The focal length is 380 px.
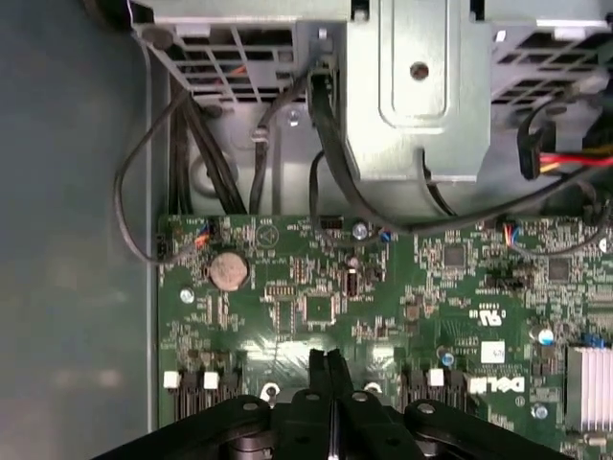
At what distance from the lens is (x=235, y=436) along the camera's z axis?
0.332ft

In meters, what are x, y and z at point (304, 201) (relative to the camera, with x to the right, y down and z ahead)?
(0.000, -0.021, 0.223)

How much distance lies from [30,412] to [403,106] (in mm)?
154

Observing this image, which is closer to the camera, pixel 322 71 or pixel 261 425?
pixel 261 425

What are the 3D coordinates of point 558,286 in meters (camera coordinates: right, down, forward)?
(0.142, 0.027, 0.210)

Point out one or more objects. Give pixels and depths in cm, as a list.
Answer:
- round battery (229, 270): 20.3 cm

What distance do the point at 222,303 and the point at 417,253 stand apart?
0.111m

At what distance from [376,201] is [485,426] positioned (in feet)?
0.461

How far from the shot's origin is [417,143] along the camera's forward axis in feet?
0.416

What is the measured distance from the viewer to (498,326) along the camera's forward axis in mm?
210

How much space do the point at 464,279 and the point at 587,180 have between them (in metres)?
0.087

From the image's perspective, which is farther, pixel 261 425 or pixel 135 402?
pixel 135 402

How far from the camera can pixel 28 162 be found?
117 millimetres

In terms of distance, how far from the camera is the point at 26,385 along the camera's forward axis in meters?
0.116

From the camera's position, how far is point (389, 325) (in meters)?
0.210

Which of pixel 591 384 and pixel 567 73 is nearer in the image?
pixel 567 73

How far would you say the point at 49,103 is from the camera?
126 millimetres

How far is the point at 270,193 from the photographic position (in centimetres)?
22.4
